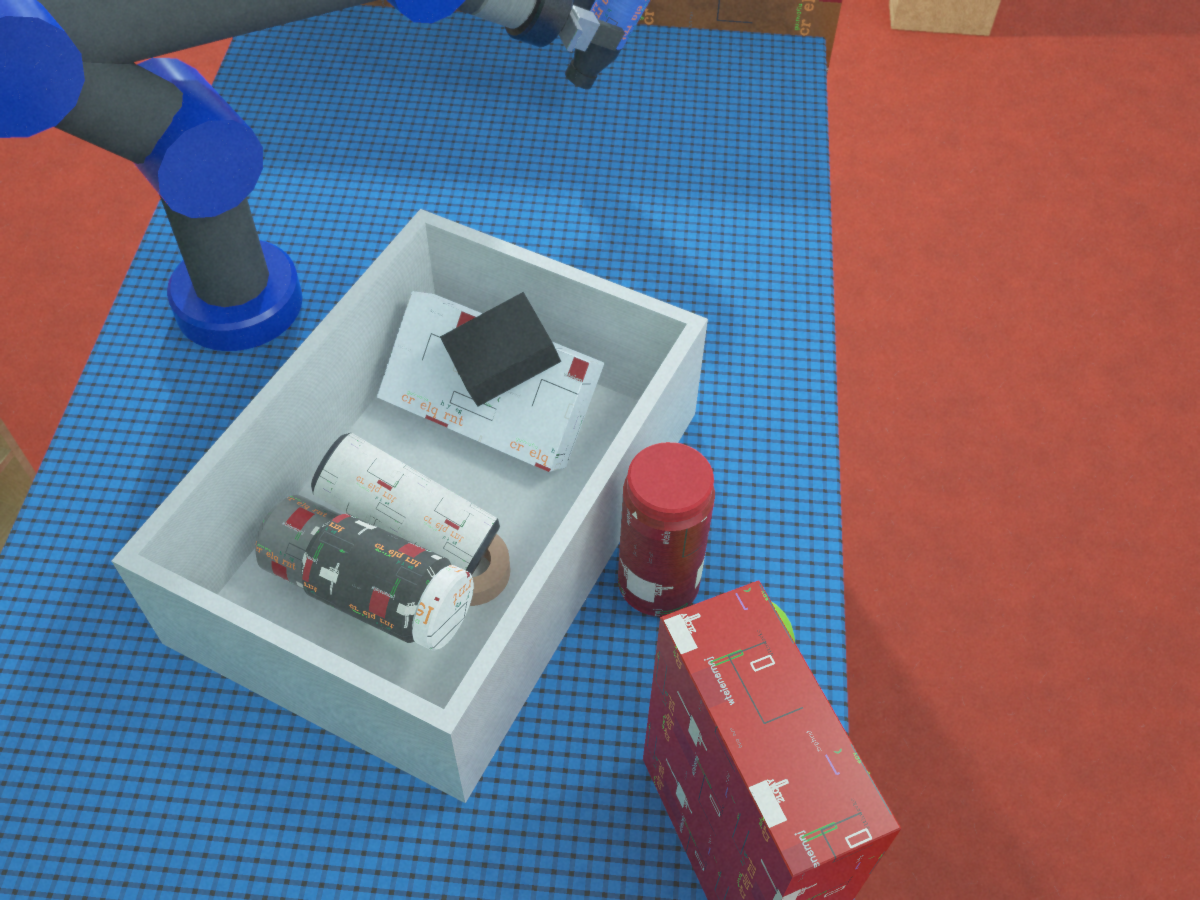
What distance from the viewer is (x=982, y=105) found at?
2.51 meters

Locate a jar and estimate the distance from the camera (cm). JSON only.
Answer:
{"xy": [664, 527], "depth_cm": 79.6}

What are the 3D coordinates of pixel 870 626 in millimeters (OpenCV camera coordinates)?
(406, 265, 1785)

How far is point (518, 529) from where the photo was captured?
3.085 feet

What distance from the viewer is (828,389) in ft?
3.39

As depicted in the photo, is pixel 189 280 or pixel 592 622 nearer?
pixel 592 622

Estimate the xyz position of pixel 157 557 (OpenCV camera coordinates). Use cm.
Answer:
(-30.1, 7.3, 80.9)

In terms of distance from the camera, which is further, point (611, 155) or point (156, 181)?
point (611, 155)

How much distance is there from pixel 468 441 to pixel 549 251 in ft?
0.77

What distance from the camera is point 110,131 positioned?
844mm

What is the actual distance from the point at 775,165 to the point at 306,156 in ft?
1.55

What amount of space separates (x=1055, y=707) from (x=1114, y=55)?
1.61 metres

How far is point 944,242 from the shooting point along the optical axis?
2.27 metres

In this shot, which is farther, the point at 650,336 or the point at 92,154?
the point at 92,154

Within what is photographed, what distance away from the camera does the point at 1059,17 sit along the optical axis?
2.70 m

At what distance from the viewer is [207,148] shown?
2.907 ft

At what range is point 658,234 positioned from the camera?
3.745 ft

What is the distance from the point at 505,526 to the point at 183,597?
0.26 m
